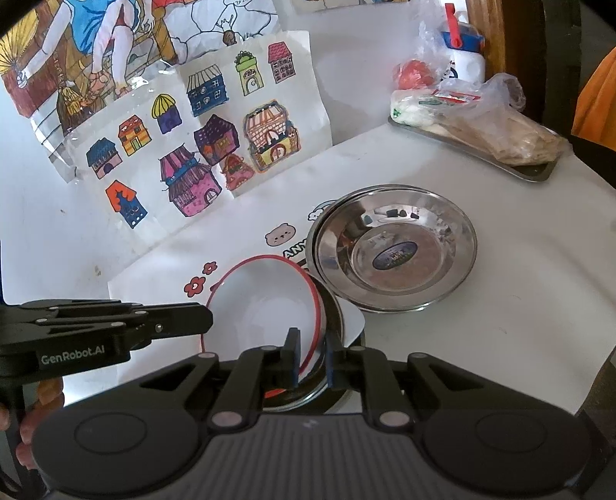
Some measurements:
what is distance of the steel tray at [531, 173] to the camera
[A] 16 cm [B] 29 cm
B

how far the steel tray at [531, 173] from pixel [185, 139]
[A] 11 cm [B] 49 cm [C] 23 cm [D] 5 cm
B

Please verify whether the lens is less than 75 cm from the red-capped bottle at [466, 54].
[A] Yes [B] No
A

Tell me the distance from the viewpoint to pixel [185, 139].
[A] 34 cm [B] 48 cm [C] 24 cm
A

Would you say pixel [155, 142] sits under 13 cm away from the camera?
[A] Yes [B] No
B

